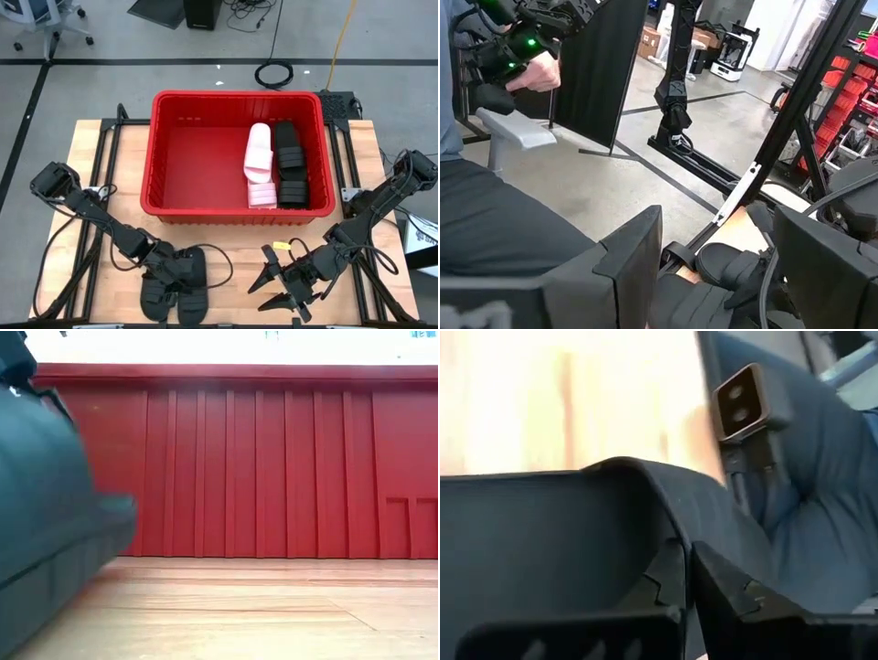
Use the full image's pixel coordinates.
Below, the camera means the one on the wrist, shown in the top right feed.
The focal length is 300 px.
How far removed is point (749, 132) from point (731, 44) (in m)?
2.469

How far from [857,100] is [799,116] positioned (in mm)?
1892

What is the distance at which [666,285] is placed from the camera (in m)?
0.407

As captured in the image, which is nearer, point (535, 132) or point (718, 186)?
point (718, 186)

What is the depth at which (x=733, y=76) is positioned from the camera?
5141 millimetres

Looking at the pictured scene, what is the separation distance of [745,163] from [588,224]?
1615 mm

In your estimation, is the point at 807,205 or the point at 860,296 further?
the point at 807,205

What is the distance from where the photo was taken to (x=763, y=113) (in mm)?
4190

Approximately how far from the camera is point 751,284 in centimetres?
33.0

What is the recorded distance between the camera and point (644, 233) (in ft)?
0.266

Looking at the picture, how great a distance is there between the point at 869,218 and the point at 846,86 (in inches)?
92.87

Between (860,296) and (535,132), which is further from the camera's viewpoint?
(535,132)

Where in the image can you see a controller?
(523, 55)

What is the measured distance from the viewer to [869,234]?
254 mm

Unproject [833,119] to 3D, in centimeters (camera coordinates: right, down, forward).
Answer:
(136.7, -35.4, 220.2)

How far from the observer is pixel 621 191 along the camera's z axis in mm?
1935

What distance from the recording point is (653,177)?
216.3 centimetres

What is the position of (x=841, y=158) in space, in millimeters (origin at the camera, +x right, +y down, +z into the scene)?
(1293, -48, 1981)
